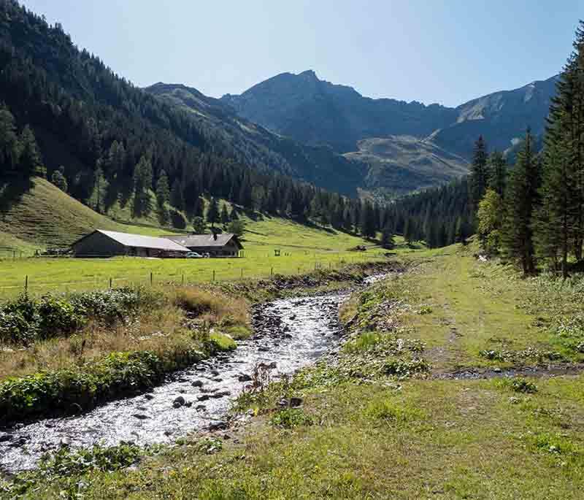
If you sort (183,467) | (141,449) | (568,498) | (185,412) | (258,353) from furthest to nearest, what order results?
(258,353) > (185,412) > (141,449) > (183,467) > (568,498)

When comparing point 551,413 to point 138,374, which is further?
point 138,374

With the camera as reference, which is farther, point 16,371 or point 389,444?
point 16,371

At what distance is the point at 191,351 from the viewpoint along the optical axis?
88.5 feet

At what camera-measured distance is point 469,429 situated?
13078 millimetres

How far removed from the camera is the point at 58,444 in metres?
15.6

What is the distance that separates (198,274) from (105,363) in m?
35.6

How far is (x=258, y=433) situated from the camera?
45.9 ft

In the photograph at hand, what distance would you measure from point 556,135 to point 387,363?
43199mm

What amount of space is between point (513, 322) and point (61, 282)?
42.3 meters

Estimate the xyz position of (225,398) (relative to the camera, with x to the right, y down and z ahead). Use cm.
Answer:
(-321, 716, 2034)

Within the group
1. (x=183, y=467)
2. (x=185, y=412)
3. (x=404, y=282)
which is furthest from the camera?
(x=404, y=282)

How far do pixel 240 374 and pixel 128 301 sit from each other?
13375 millimetres

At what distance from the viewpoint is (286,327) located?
125 ft

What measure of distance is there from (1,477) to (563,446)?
16385mm

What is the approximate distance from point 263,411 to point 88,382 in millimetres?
9141

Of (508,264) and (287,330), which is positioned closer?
(287,330)

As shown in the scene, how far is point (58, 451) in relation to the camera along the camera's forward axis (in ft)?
48.2

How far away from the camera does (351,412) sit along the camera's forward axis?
15086 mm

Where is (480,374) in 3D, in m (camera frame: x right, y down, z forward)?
(8.79, 5.78, 19.70)

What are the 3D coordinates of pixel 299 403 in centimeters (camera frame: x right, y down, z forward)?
(31, 616, 1700)

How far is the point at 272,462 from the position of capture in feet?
37.5

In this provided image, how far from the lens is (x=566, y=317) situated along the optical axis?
2767 cm
